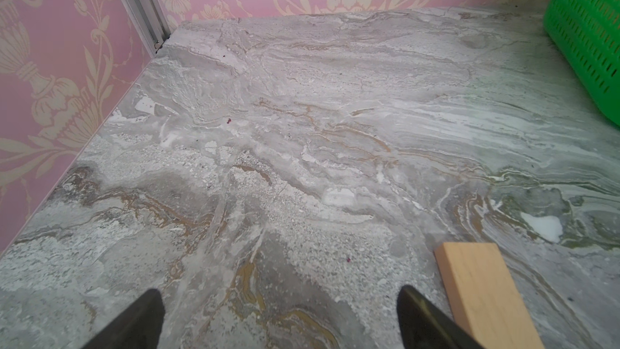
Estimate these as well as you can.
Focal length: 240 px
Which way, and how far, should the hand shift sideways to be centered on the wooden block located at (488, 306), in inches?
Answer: right: 4.1 in
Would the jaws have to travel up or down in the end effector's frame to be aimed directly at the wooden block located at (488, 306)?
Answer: down
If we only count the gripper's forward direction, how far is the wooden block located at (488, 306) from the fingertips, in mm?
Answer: roughly 14 mm
